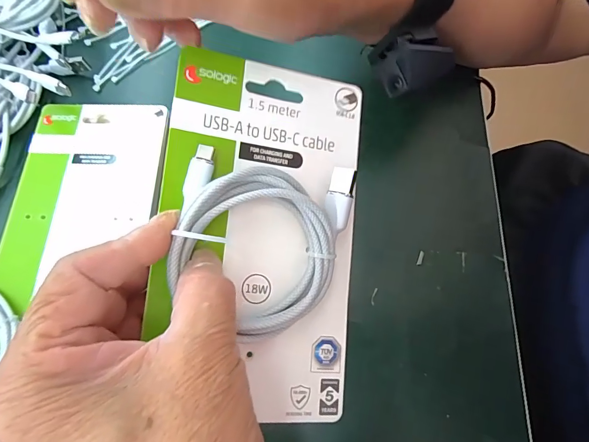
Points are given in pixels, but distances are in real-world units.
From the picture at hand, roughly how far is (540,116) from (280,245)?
1350mm

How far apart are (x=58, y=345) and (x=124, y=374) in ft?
0.074

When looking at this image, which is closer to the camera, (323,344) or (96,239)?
(323,344)

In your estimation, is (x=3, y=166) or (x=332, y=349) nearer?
(x=332, y=349)

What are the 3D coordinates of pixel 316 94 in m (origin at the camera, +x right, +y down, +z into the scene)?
(0.012, -0.070, 0.206)

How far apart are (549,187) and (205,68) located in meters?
0.358

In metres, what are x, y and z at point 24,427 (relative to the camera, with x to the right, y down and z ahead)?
(-0.079, 0.060, 0.108)

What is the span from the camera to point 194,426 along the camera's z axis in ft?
0.372

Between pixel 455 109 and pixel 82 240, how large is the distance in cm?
29.6

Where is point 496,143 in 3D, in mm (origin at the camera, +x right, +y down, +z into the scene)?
(694, -264, 1277)

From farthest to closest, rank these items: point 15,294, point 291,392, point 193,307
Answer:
point 15,294 → point 291,392 → point 193,307

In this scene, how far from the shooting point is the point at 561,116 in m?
1.187

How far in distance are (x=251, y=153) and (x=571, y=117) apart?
1.371m

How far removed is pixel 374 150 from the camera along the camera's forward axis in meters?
0.322

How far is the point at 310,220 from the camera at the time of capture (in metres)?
0.186

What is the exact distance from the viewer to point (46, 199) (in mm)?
265

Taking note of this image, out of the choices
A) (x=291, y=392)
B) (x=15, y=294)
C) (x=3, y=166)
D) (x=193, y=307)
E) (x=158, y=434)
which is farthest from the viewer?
(x=3, y=166)

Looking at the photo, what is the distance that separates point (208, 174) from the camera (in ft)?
0.576

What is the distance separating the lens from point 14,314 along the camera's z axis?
0.757ft

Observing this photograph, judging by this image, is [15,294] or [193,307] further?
[15,294]

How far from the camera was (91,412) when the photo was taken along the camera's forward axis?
11.2 cm

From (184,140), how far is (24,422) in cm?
12.4

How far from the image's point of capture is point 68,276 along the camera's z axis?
0.431 feet
